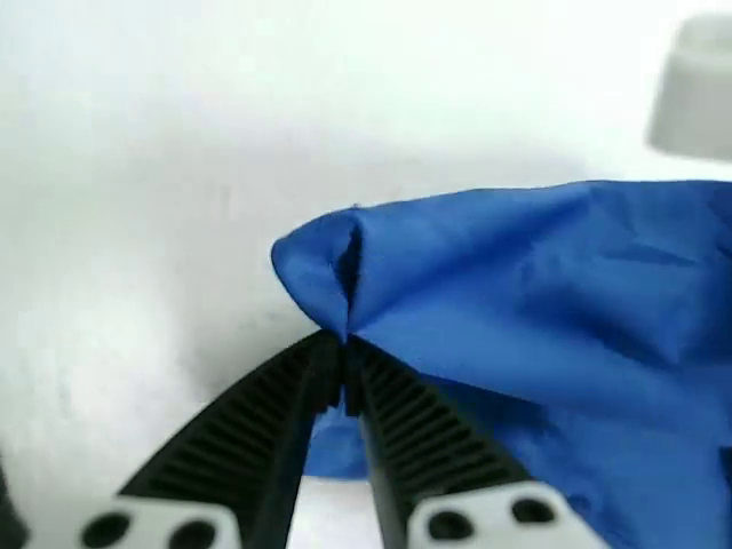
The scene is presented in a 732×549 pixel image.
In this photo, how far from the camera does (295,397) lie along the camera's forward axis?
0.355 feet

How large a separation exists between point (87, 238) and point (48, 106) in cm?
6.5

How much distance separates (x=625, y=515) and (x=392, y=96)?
0.236 m

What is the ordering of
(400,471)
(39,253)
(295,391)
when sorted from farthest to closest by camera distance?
(39,253) → (295,391) → (400,471)

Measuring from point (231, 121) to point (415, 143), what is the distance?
9.1cm

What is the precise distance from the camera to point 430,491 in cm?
8.3

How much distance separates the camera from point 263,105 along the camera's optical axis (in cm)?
25.4

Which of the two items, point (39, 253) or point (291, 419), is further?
point (39, 253)

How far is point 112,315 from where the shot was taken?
10.08 inches

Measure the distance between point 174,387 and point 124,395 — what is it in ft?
0.082

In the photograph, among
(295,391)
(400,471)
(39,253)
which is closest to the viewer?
(400,471)

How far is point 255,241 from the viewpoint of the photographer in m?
0.258

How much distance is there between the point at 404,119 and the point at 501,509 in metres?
0.215

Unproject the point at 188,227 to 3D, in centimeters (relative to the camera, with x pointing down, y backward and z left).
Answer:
(-2.4, -25.6, 8.8)

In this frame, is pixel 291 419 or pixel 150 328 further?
pixel 150 328

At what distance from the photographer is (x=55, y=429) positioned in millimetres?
258

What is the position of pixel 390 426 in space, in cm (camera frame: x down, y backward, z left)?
(2.9, -10.1, -0.5)

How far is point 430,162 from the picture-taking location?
260mm

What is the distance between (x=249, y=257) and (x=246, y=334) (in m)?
0.039

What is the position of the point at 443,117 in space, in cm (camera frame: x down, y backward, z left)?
(-7.9, -25.9, -3.9)

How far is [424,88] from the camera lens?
0.846ft

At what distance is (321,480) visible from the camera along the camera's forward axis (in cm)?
26.2
